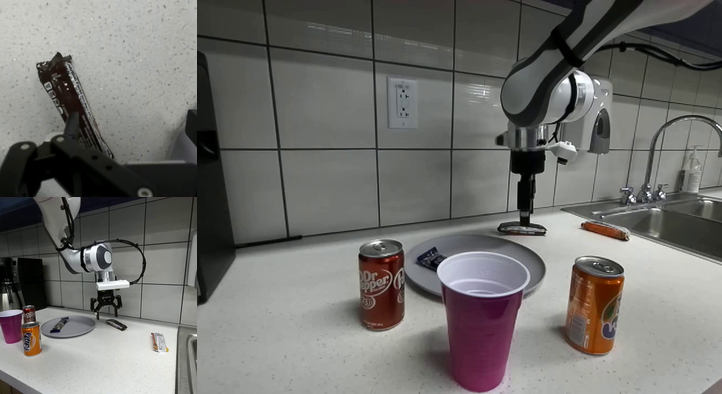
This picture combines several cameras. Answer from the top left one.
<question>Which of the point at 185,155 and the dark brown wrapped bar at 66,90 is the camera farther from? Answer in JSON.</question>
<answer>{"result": "point at 185,155"}</answer>
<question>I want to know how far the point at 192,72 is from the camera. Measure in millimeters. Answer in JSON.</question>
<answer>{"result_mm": 203}</answer>
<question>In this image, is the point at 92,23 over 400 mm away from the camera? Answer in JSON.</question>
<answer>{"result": false}</answer>
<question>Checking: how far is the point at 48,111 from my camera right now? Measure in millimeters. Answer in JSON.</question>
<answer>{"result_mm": 218}</answer>
